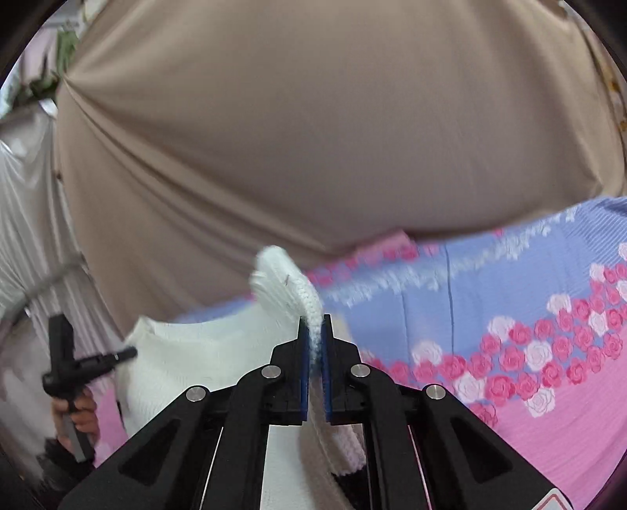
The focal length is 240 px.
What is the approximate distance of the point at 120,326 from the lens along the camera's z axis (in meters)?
0.665

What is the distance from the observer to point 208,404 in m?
0.061

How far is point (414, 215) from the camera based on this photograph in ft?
1.360

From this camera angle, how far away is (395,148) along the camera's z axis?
1.106 ft

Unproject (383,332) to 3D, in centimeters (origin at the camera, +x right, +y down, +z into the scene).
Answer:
(9.7, 9.7, 32.5)

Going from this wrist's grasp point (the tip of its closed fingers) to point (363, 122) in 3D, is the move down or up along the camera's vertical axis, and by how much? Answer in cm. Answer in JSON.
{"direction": "up", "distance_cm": 25.4}

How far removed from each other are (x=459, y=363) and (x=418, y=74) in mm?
398

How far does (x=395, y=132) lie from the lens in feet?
1.053

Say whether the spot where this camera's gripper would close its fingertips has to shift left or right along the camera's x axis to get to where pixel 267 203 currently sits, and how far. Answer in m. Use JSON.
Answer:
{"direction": "left", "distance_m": 0.095}

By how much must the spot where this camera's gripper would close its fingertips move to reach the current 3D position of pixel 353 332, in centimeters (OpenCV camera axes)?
(5.7, 6.7, 22.5)

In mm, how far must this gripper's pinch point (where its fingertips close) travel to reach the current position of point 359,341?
228

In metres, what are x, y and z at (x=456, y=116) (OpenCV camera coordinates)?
(0.220, -0.229, 0.278)

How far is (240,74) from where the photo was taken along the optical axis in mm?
293

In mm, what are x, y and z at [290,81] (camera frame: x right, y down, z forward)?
(-36, -280, 296)

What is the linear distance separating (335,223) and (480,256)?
278 millimetres

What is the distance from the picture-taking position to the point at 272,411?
2.52 inches

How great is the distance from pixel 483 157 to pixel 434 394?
403 mm

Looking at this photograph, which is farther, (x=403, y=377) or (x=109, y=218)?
(x=109, y=218)

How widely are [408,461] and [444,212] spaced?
1.429ft

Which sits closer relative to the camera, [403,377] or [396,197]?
[403,377]

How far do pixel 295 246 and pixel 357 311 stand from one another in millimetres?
227

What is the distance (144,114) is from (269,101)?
0.311 metres

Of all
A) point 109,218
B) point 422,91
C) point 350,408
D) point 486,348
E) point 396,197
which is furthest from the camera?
point 109,218

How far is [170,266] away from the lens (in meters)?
0.649

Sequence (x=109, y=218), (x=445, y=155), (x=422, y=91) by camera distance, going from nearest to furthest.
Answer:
1. (x=422, y=91)
2. (x=445, y=155)
3. (x=109, y=218)

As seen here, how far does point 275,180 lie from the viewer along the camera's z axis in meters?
0.425
